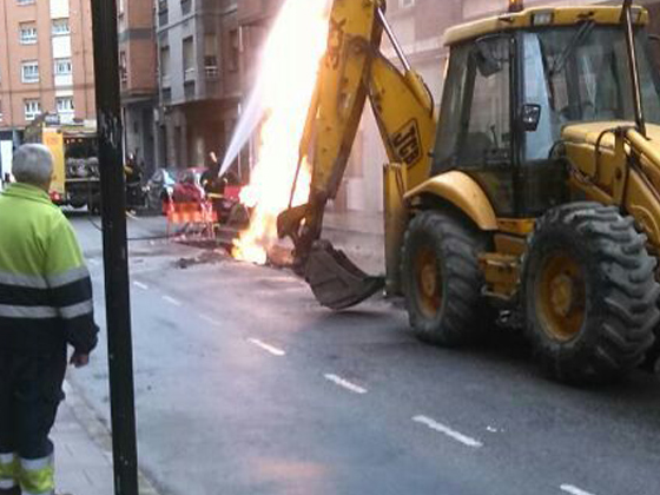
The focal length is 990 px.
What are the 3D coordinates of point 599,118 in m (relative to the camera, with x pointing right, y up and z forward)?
(2.09, 1.00, 7.63)

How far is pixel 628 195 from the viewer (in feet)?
22.3

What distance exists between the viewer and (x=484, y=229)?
806 cm

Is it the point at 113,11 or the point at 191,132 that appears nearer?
the point at 113,11

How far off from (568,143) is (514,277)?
1128 millimetres

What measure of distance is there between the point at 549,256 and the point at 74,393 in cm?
358

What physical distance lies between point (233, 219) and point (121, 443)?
17.3m

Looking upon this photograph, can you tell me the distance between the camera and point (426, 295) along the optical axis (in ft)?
29.4

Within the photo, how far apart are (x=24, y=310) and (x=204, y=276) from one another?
10.1 m

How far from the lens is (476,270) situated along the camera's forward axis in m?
8.24

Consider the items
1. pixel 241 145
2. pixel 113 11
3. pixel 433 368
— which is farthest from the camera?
pixel 241 145

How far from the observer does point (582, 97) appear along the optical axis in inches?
303

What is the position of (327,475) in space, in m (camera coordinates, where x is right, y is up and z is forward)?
(-0.02, -1.23, 5.35)

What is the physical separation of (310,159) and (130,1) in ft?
116

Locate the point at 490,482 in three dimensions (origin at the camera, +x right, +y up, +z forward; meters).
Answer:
(0.84, -1.22, 5.15)

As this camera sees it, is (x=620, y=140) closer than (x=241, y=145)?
Yes

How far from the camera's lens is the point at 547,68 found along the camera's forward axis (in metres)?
7.63

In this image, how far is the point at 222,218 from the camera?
22.0 m

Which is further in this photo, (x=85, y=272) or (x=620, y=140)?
(x=620, y=140)

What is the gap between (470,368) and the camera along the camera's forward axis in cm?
782

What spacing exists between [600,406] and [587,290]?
2.51 feet

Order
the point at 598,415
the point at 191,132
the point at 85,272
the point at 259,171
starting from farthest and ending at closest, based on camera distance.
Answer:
the point at 191,132
the point at 259,171
the point at 598,415
the point at 85,272

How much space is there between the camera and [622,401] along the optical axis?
6.62 meters
